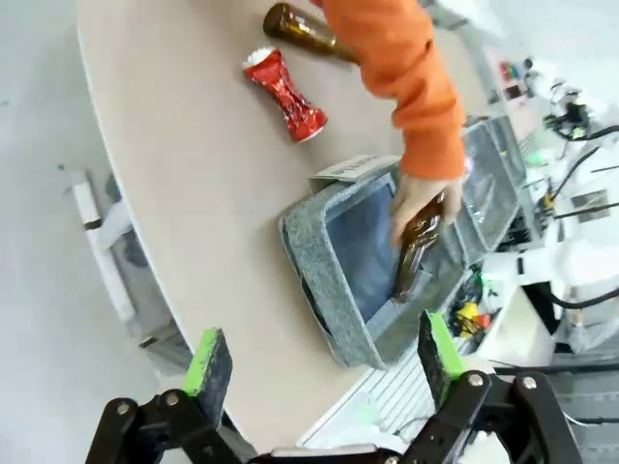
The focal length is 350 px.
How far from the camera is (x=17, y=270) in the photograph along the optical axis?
2.540ft

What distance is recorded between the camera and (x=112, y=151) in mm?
295

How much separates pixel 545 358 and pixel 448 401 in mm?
1598

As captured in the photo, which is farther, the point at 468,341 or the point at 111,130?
the point at 468,341

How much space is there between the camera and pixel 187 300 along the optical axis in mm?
328

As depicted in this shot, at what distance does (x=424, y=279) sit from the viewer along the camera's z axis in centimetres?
58.3

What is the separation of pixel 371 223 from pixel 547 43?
2980mm

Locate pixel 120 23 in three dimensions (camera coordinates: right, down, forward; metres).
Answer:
(-0.212, -0.240, 0.302)

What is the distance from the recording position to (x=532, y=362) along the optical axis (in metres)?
1.107

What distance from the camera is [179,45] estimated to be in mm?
351

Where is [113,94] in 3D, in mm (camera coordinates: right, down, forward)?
(-199, -145, 298)

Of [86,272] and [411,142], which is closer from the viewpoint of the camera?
[411,142]

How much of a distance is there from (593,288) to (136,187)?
109.7 centimetres

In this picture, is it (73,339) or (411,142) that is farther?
(73,339)

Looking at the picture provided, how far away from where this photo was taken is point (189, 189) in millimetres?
345

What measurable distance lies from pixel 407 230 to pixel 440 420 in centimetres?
35.2

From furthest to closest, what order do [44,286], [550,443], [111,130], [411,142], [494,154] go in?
[44,286] → [494,154] → [411,142] → [111,130] → [550,443]

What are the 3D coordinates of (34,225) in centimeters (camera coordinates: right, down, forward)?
(-83.0, -3.4, 82.9)

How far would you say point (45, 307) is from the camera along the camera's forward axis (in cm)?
81.7

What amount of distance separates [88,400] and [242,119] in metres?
0.988

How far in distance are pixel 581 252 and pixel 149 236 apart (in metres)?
1.060

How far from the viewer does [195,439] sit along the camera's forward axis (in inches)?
3.12

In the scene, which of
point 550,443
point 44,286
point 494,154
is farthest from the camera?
point 44,286
